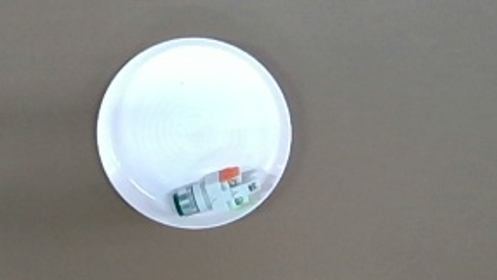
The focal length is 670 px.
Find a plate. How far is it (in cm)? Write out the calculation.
Pixel: (193, 110)
Opposite edges: (98, 133), (291, 133)
Apparent size = 291 - 98 = 193 px
Physical size ~ 18.4 cm
Depth = focal length * physical size / apparent size = 670 * 18.4 / 193 = 63.9 cm
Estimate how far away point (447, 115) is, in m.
0.65
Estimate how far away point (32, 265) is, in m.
0.68
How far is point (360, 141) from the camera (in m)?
0.66
